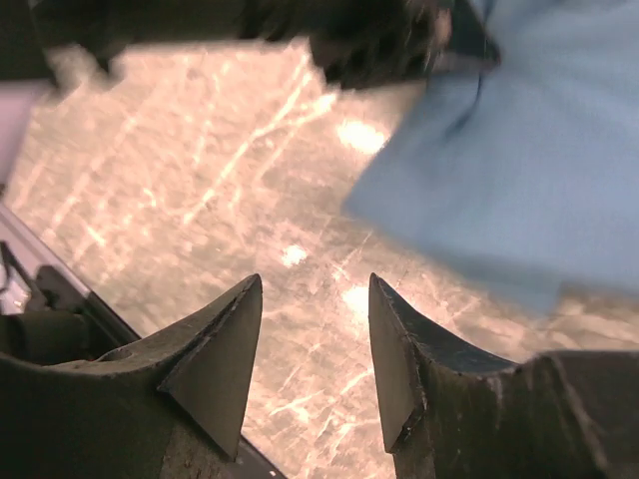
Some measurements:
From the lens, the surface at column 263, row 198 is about 31.7cm away.
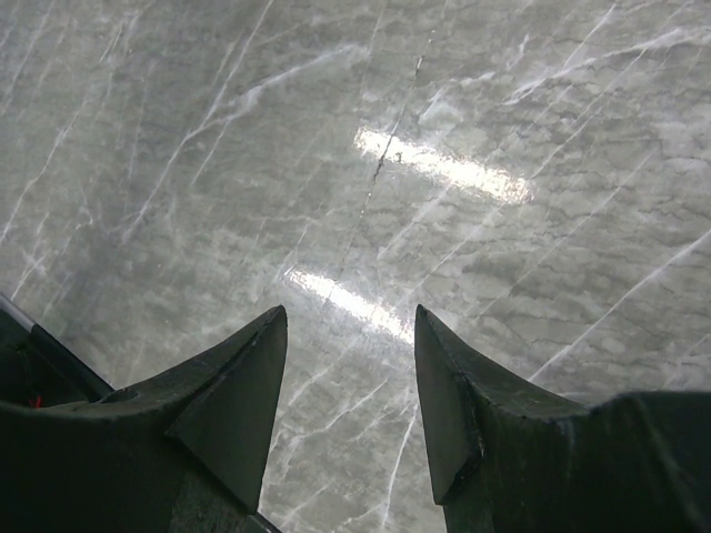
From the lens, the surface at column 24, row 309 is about 42.3cm away.
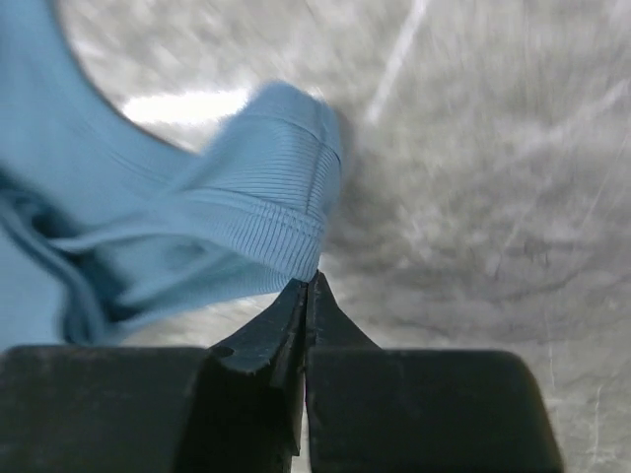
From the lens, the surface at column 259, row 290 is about 17.7cm away.
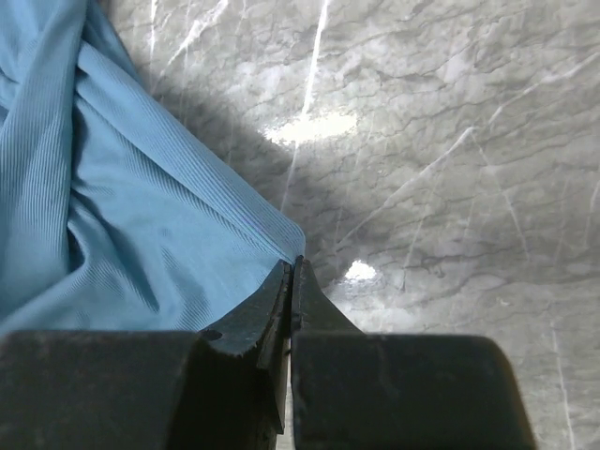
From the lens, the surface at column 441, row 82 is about 17.4cm away.
